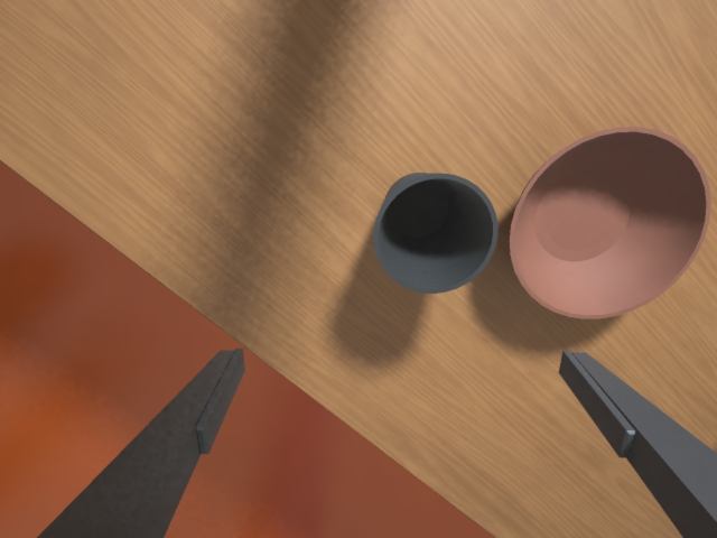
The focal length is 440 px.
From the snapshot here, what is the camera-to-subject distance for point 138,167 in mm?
317

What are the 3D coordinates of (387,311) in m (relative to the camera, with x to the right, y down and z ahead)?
(0.023, 0.034, 0.359)

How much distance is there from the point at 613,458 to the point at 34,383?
4.295 ft

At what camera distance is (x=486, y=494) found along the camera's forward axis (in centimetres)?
43.0

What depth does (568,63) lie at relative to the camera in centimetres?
29.5

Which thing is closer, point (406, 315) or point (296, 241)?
point (296, 241)

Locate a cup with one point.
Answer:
(435, 232)

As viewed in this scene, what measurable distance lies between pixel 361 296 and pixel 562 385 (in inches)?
7.77

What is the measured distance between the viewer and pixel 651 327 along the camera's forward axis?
366mm

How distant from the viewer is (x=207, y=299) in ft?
1.16

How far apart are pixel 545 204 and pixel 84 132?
0.33 metres

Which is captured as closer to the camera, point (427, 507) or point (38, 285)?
point (38, 285)

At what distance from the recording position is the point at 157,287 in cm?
104.6

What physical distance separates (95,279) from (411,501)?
3.458ft

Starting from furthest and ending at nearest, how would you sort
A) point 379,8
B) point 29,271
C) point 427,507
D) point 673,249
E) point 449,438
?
1. point 427,507
2. point 29,271
3. point 449,438
4. point 673,249
5. point 379,8

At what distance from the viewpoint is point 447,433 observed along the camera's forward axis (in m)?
0.40

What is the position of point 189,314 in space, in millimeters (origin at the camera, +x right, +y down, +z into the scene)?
(-413, 111, 1072)

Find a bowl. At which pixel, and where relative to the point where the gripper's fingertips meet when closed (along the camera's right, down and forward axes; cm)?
(610,222), offset (17.8, -5.8, 21.8)

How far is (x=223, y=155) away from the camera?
1.030 feet
